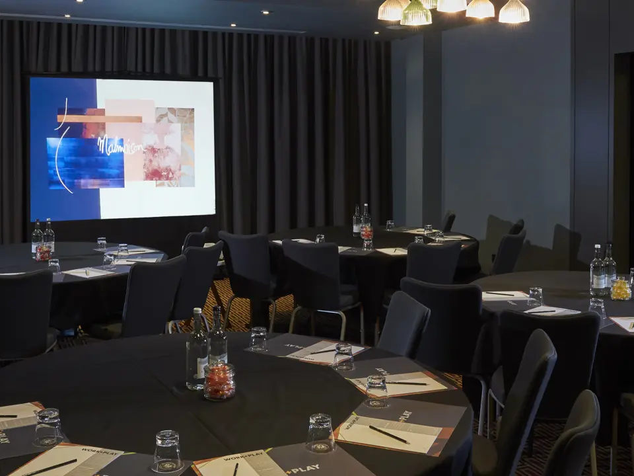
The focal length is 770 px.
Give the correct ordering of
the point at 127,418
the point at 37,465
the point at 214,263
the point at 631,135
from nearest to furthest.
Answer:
the point at 37,465 < the point at 127,418 < the point at 214,263 < the point at 631,135

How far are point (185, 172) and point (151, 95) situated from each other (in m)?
0.90

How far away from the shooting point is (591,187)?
6844 millimetres

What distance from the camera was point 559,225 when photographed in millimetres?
7249

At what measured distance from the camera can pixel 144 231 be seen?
818 centimetres

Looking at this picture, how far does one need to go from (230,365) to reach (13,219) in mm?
6213

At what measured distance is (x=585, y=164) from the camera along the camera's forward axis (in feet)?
22.6

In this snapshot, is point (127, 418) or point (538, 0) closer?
point (127, 418)

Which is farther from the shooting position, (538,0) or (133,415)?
(538,0)

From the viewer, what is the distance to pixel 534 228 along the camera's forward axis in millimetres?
7577

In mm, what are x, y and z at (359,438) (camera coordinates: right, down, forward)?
(104, 493, 1908)

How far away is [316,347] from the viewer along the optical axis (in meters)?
2.82

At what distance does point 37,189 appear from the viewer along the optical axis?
7.74 m

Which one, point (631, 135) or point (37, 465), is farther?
point (631, 135)

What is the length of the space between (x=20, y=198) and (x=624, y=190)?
573 centimetres

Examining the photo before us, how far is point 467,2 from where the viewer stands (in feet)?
22.2

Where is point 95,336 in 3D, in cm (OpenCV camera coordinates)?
(-128, 57, 443)

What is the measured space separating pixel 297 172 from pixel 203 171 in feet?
3.74

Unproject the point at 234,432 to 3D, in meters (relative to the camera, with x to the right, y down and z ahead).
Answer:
(-0.21, 0.49, 1.94)

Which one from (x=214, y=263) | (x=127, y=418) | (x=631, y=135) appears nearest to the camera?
(x=127, y=418)

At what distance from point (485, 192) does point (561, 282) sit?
3.89 meters

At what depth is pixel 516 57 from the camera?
7.66 metres

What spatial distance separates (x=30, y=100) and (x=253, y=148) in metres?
2.48
